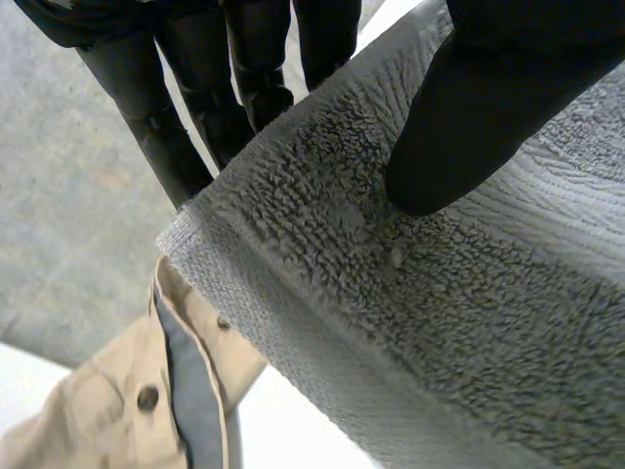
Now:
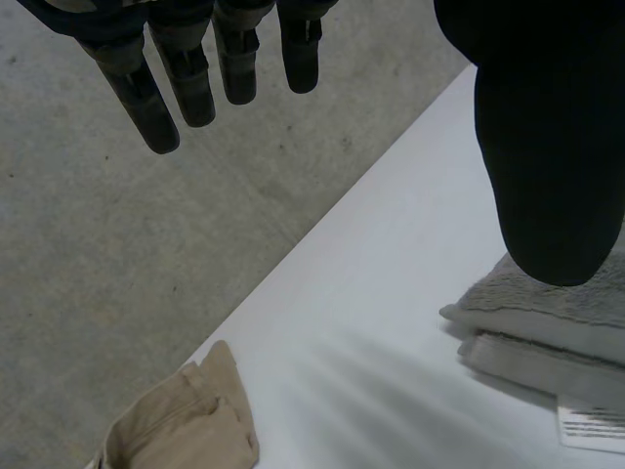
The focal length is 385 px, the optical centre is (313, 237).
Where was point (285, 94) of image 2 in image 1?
out of view
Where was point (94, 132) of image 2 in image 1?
out of view
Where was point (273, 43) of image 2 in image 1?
out of view
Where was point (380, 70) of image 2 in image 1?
out of view
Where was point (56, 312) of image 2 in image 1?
[62, 176]
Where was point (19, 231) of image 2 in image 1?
out of view
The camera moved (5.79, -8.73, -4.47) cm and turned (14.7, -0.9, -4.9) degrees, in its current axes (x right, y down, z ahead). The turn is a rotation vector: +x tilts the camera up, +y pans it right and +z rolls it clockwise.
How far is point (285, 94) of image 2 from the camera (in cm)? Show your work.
Match in image 1: out of view, so can't triangulate
Depth by eye ≈ 70.4 cm
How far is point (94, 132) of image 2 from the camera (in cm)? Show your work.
Match in image 1: out of view, so can't triangulate
Depth by eye ≈ 57.5 cm
